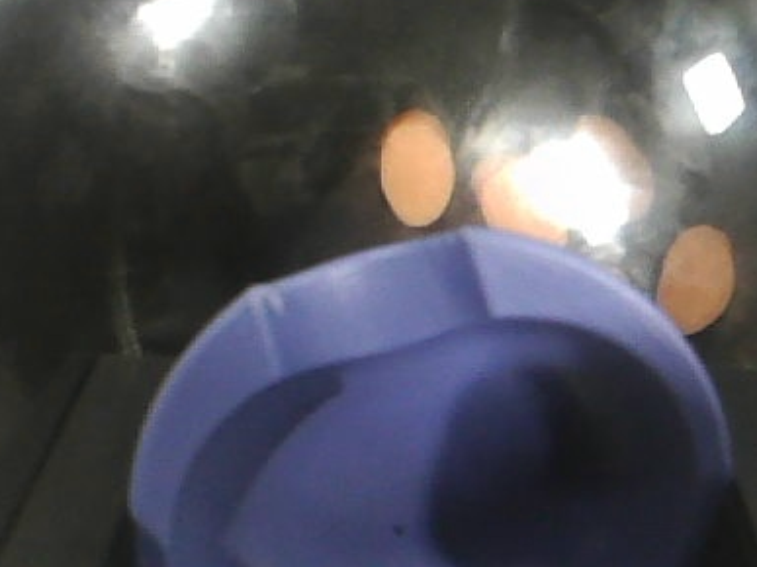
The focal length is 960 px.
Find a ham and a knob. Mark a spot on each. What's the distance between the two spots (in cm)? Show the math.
Ham: pixel (417, 169), depth ≈ 19.5 cm
Knob: pixel (425, 474), depth ≈ 8.7 cm
Difference across the image ≈ 3.3 cm
Depth difference = 19.5 − 8.7 = 10.8 cm
Distance = √(difference across the image² + depth difference²) = √(3.3² + 10.8²) = 11.3 cm
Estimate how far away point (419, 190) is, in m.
0.196
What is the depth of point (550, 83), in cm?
18.5
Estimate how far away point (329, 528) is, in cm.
8.8
